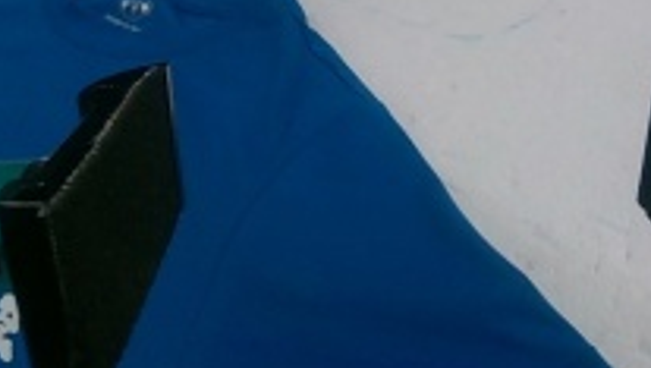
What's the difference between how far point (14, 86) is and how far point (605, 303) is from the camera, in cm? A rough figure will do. 9 cm, approximately.
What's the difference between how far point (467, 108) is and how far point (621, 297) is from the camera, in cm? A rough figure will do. 5 cm, approximately.
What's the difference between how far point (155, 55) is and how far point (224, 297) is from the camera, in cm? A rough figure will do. 8 cm, approximately.
